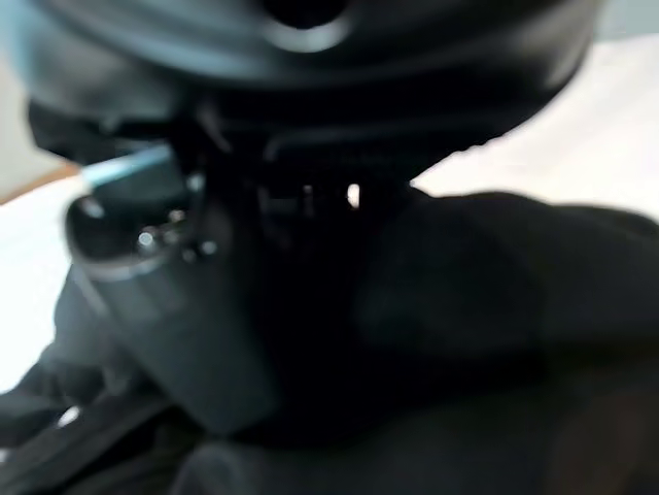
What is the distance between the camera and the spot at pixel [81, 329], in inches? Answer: 4.5 in
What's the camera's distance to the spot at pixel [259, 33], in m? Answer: 0.042 m
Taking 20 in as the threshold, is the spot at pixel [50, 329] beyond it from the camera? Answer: no
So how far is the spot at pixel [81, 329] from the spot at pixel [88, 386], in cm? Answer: 3.4 cm
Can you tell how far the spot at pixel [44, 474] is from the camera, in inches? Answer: 3.5 in
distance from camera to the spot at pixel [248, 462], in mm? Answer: 71 mm
